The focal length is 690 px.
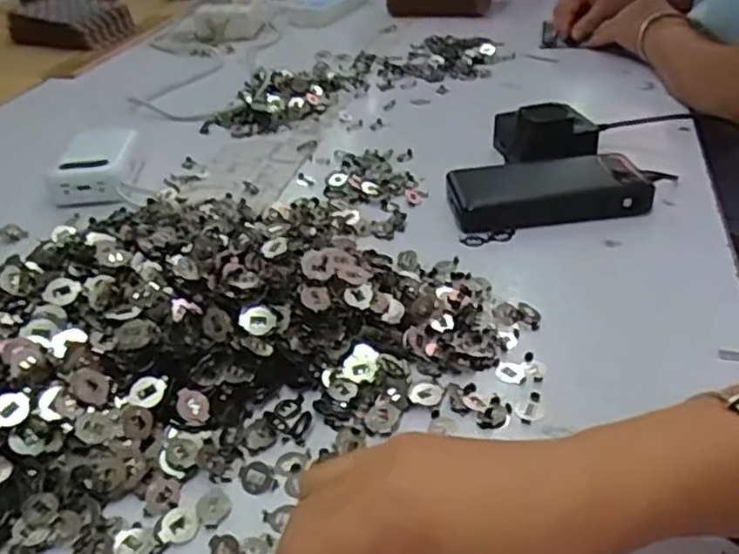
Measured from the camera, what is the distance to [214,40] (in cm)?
107.2

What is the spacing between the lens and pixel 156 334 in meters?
0.387

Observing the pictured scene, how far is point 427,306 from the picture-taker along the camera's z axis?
44.9cm

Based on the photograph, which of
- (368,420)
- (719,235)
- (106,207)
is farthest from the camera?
(106,207)

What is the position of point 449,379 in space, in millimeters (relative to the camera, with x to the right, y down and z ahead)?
(48, 61, 414)

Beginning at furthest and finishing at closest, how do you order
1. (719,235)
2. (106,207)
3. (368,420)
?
(106,207), (719,235), (368,420)

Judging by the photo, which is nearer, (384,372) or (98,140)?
(384,372)

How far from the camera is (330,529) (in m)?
0.246

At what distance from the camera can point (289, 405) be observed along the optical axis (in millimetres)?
407

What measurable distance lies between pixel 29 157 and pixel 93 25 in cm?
46.0

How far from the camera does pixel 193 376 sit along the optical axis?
394 mm

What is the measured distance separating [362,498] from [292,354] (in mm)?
175

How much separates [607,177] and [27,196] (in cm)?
52.3

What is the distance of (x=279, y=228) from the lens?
55.6 centimetres

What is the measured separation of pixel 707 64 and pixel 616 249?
29.8cm

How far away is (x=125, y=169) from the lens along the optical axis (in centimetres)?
63.9

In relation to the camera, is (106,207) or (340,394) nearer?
(340,394)

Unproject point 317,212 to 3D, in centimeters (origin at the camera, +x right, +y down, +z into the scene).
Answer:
(-4.4, -5.5, 58.6)

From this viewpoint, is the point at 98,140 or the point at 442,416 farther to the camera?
the point at 98,140

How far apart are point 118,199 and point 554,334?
398mm

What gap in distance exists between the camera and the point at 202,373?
396 millimetres

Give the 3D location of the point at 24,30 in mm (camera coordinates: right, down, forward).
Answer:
(-538, -385, 1082)

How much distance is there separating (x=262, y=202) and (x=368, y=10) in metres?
0.652
